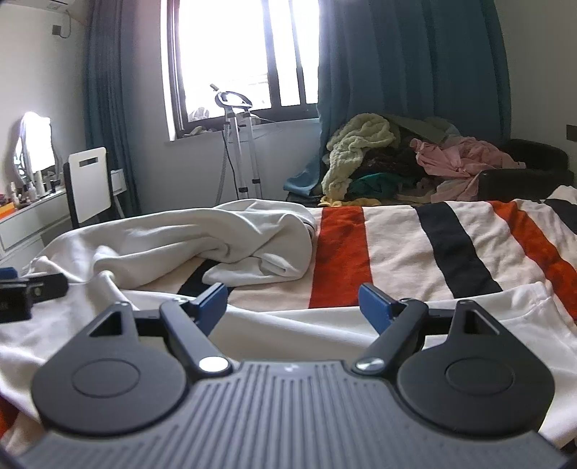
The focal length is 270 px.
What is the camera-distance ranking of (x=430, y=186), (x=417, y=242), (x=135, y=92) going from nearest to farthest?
(x=417, y=242), (x=430, y=186), (x=135, y=92)

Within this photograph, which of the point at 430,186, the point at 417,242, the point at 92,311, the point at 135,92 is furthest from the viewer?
the point at 135,92

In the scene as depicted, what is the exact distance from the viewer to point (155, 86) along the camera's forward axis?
5.333ft

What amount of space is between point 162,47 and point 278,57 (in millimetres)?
900

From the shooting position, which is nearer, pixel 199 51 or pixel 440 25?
pixel 440 25

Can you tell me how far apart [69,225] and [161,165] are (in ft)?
2.818

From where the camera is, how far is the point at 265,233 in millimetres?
482

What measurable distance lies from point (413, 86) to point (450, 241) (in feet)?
4.685

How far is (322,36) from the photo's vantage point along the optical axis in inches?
52.36

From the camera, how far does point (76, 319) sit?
294mm

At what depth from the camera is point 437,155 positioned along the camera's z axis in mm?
1151

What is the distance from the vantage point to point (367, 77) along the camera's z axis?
4.677 feet

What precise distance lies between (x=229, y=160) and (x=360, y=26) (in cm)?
122.4

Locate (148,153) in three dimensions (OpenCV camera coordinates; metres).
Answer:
(-1.107, -0.558, 1.801)

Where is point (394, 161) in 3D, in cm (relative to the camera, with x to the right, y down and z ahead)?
(49.4, -31.6, 122.4)

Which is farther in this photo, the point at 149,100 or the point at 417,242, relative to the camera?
the point at 149,100

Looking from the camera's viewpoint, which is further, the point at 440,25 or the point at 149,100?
the point at 149,100

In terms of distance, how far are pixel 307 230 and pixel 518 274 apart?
15.02 inches

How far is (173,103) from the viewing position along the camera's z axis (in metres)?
1.752

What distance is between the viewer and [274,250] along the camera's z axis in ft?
1.550

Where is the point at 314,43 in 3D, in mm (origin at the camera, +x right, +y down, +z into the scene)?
(145, -1272, 1553)

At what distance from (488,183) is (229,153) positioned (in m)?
1.467

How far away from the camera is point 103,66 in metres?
1.457
